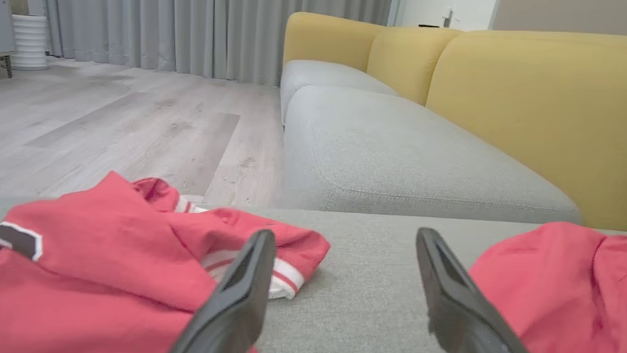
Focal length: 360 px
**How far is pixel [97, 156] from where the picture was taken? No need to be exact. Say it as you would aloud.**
five feet

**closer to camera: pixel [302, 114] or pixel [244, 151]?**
pixel [302, 114]

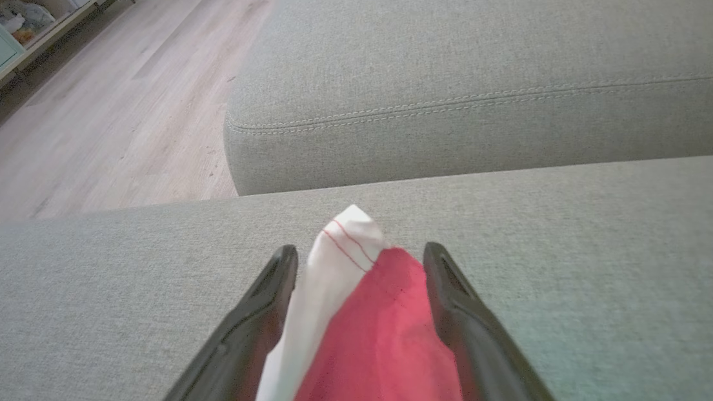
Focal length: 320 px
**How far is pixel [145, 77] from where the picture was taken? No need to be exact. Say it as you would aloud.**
four feet

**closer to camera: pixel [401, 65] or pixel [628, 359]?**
pixel [628, 359]

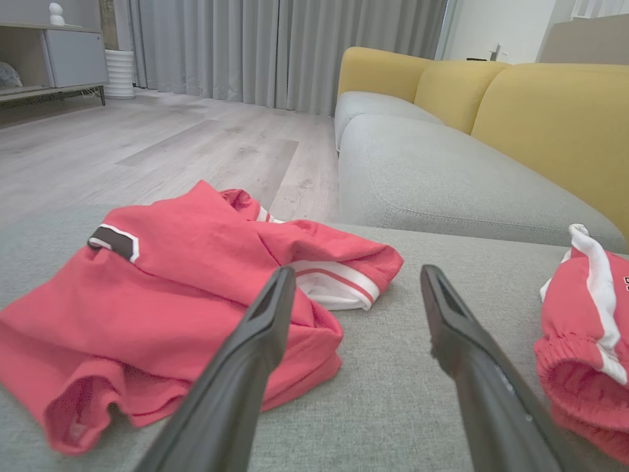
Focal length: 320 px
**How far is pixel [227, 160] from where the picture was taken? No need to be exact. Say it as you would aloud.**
six feet

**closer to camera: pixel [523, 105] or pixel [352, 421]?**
pixel [352, 421]

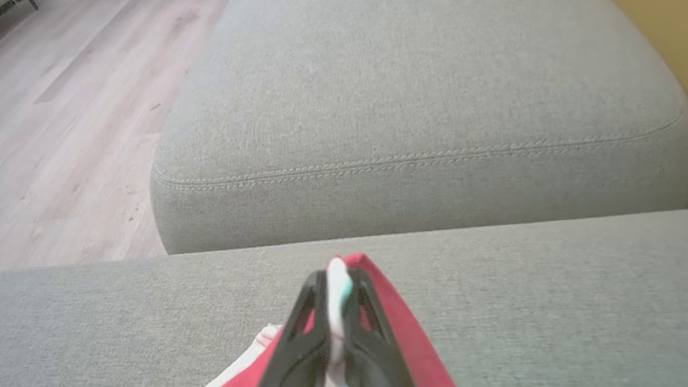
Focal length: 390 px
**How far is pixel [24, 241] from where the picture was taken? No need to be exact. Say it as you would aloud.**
three feet

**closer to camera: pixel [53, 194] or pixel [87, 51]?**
pixel [53, 194]

